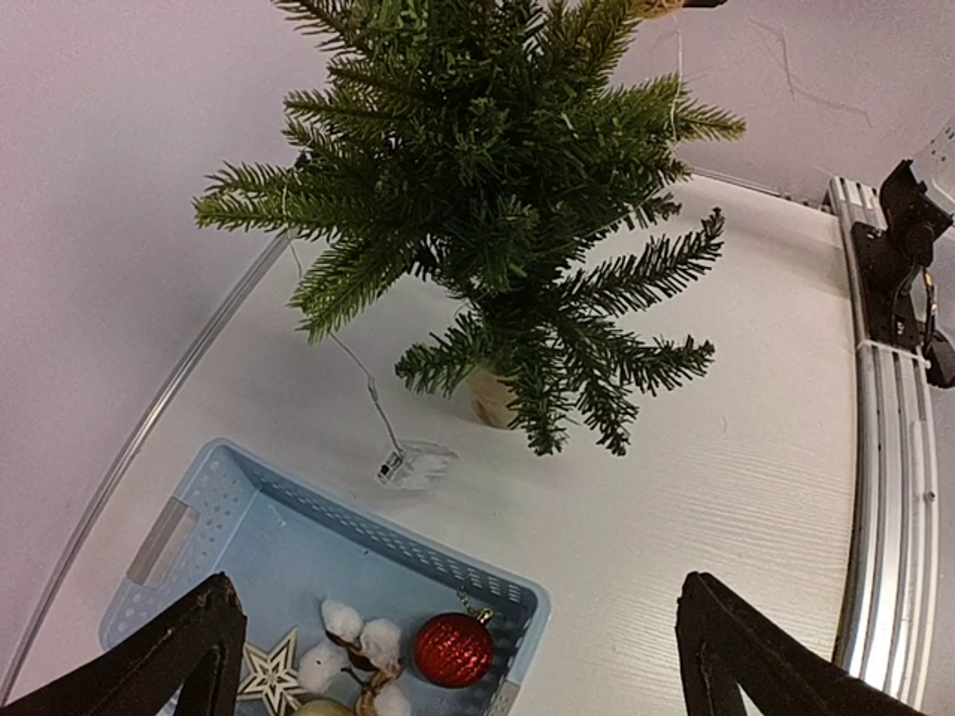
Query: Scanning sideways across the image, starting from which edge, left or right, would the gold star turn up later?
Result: Right
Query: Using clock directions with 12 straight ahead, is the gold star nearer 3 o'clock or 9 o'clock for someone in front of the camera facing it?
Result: 3 o'clock
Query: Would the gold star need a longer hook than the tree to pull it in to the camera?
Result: Yes
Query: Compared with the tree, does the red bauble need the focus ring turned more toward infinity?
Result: Yes
